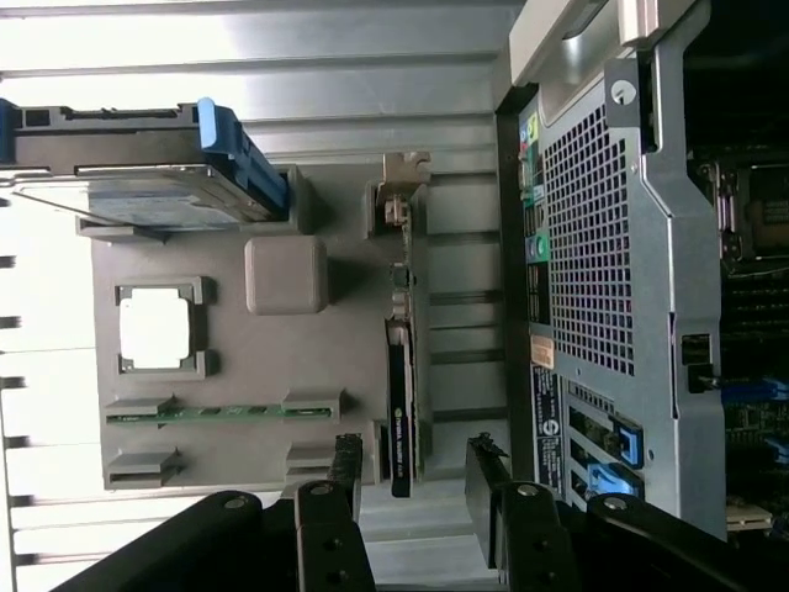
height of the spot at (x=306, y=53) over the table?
0.0 inches.
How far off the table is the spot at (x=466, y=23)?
0.0 inches.
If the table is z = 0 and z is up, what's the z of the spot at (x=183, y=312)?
0.9 inches.
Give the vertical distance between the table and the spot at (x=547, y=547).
9.6 inches.
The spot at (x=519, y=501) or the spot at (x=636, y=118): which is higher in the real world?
The spot at (x=519, y=501).
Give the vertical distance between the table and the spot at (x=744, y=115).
0.8 inches.
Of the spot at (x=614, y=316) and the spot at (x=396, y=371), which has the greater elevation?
The spot at (x=614, y=316).
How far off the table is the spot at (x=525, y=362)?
0.7 inches.
